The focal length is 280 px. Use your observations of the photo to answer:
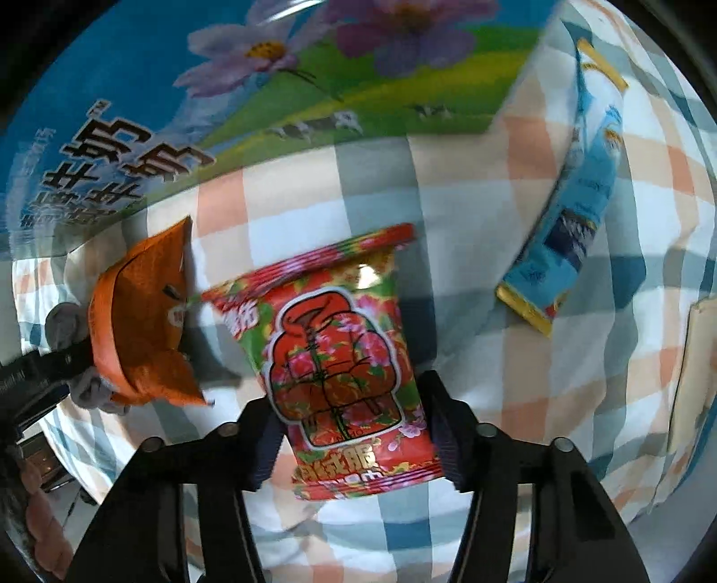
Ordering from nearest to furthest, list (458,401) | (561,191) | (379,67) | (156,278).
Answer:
(379,67) < (458,401) < (561,191) < (156,278)

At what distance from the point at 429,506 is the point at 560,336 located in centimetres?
17.9

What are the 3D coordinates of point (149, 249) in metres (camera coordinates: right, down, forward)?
(-0.143, -0.039, 0.151)

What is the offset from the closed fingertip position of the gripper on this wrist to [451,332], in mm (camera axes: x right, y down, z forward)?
(60, -19, 37)

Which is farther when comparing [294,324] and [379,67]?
[294,324]

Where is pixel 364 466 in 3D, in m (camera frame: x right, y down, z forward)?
(0.004, 0.068, 0.103)

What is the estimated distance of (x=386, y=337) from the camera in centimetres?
10.3

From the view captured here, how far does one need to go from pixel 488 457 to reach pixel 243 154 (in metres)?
0.181

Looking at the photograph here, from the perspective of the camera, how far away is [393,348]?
102mm

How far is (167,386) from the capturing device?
0.147 metres

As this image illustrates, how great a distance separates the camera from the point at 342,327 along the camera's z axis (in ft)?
0.340

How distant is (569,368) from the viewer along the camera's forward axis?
16.5 centimetres

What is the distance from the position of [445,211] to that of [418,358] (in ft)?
0.303

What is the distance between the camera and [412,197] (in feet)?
0.497

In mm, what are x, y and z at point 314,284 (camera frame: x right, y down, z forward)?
(-16, -7, 104)

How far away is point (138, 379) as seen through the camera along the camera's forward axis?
13.4 cm

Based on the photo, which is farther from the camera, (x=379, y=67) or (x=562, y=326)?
(x=562, y=326)

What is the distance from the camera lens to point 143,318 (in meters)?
0.149

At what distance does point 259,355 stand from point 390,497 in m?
0.178

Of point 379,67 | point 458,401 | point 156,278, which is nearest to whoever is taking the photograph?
point 379,67

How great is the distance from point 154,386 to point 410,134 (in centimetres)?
22.5

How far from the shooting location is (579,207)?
12.6 centimetres

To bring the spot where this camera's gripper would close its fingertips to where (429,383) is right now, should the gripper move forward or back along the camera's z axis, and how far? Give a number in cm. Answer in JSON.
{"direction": "back", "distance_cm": 1.9}

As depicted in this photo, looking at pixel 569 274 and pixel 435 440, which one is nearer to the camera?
pixel 435 440

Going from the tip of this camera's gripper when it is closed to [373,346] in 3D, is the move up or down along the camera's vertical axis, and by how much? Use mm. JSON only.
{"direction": "up", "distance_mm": 21}

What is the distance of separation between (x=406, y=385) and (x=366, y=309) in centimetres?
3.3

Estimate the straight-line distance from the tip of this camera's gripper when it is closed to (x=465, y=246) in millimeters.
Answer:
100
